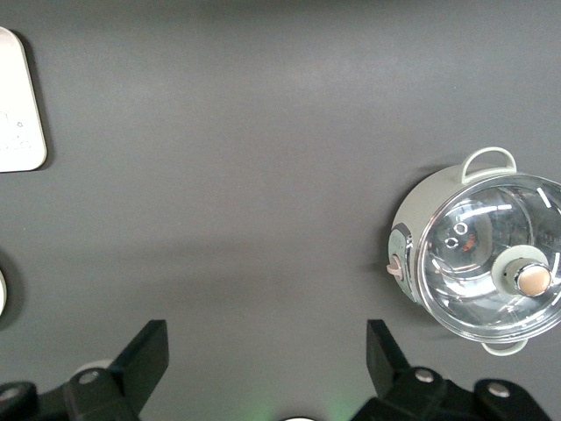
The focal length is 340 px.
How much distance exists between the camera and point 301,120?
1.807 feet

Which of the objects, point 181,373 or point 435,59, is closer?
point 435,59

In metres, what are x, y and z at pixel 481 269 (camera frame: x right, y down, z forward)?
(0.291, 0.085, 0.492)

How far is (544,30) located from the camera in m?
0.513

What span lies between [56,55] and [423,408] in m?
0.671

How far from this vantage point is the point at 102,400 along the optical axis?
9.5 centimetres

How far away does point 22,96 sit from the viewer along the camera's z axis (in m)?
0.549

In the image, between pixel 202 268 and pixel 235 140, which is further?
pixel 202 268

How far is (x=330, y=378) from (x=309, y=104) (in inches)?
20.14

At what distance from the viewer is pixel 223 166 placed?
570mm

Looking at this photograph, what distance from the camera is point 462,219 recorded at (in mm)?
467

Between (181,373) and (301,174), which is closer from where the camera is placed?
(301,174)

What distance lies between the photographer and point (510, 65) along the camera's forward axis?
1.722 feet

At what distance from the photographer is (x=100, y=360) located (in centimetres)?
65.9

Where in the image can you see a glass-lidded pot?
(477,254)

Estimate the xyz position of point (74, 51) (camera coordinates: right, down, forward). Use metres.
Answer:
(-0.332, -0.256, 0.535)

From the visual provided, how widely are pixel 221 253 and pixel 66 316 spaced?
0.329 meters

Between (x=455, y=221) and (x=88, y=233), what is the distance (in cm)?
59.9
